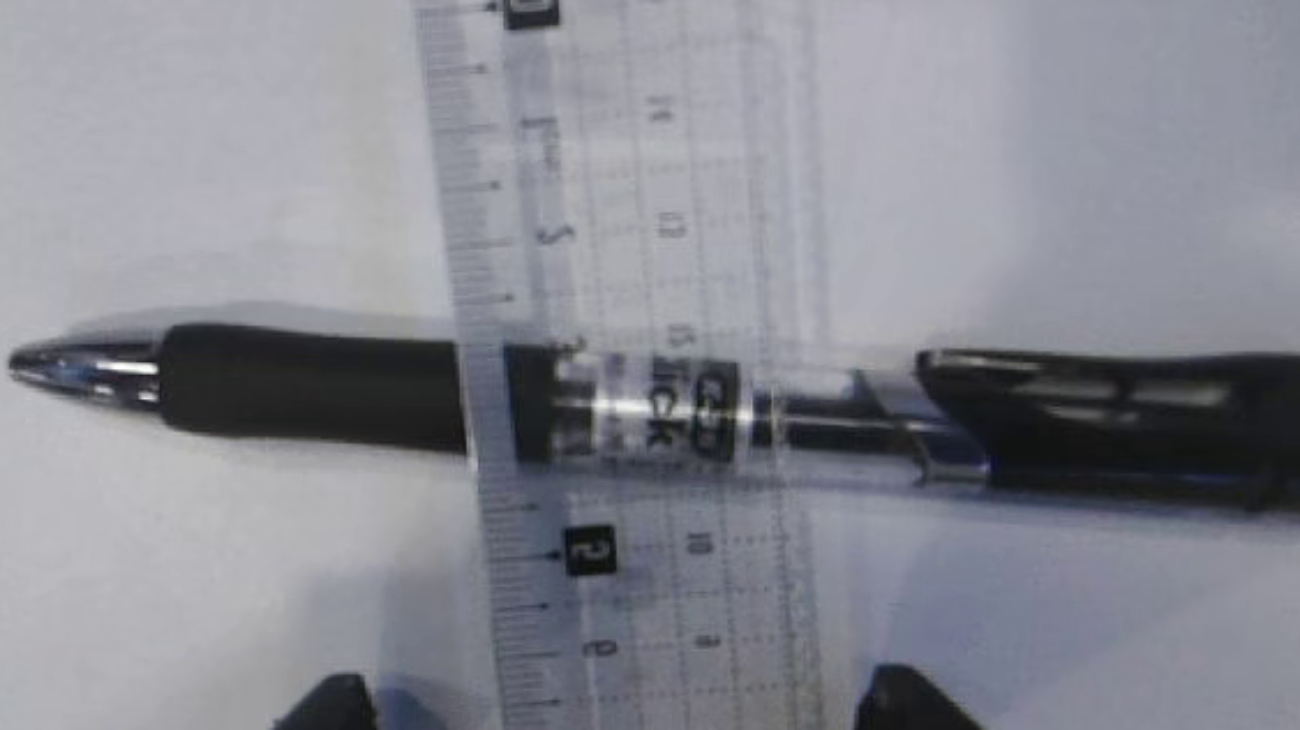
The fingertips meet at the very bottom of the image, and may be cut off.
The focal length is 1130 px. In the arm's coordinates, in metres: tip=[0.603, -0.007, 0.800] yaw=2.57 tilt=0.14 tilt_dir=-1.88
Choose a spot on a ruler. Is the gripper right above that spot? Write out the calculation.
Ruler: at (608, 93)
Spot straight below the gripper: (609, 704)
Gap right in the image ≈ 0.000 m
Gap up in the image ≈ 0.062 m
Image right, in the arm's axes = (cos(yaw), sin(yaw)) = (cos(2.57), sin(2.57)) = (-0.841, 0.541)
Image up, in the arm's axes = (-sin(yaw), cos(yaw)) = (-0.541, -0.841)
Move = gap right × image right + gap up × image up = 0.000 × (-0.841, 0.541) + 0.062 × (-0.541, -0.841) = (-0.034, -0.052) m
New position = tip + move = (0.603, -0.007) + (-0.034, -0.052) = (0.569, -0.059) m
Distance to move = √((-0.034)² + (-0.052)²) = 0.062 m
Lined up (within 0.02 m)? 0.062 ≥ 0.02, so no
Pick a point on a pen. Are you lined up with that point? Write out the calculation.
Pen: at (1245, 430)
Spot straight below the gripper: (609, 704)
Gap right in the image ≈ 0.060 m
Gap up in the image ≈ 0.032 m
Image right, in the arm's axes = (cos(yaw), sin(yaw)) = (cos(2.57), sin(2.57)) = (-0.841, 0.541)
Image up, in the arm's axes = (-sin(yaw), cos(yaw)) = (-0.541, -0.841)
Move = gap right × image right + gap up × image up = 0.060 × (-0.841, 0.541) + 0.032 × (-0.541, -0.841) = (-0.068, 0.006) m
New position = tip + move = (0.603, -0.007) + (-0.068, 0.006) = (0.535, -0.001) m
Distance to move = √((-0.068)² + 0.006²) = 0.068 m
Lined up (within 0.02 m)? 0.068 ≥ 0.02, so no
